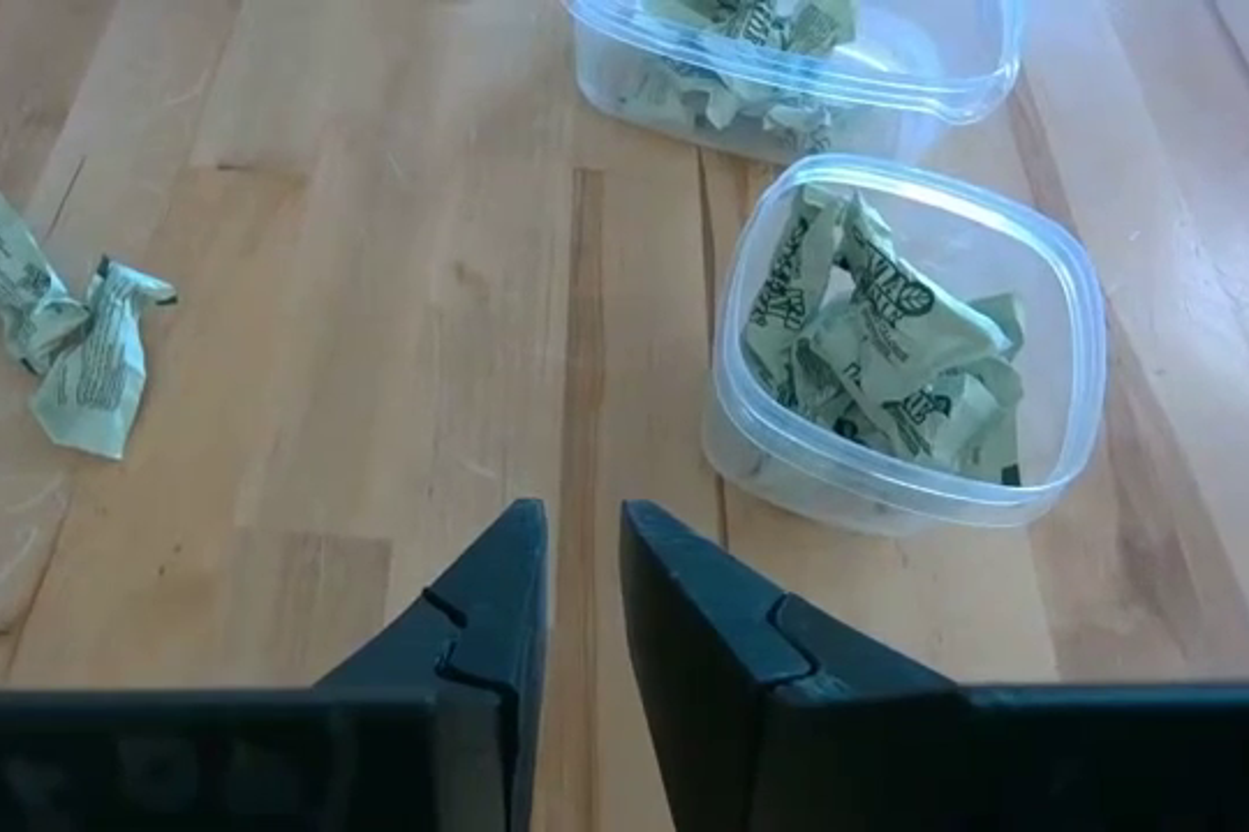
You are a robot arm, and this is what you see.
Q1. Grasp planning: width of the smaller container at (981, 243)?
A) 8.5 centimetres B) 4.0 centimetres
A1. A

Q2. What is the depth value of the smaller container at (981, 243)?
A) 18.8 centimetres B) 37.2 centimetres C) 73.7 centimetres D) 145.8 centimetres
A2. A

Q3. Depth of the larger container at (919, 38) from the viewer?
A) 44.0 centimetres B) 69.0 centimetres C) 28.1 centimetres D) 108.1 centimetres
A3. C

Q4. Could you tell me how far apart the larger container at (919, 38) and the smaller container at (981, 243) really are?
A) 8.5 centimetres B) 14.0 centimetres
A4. B

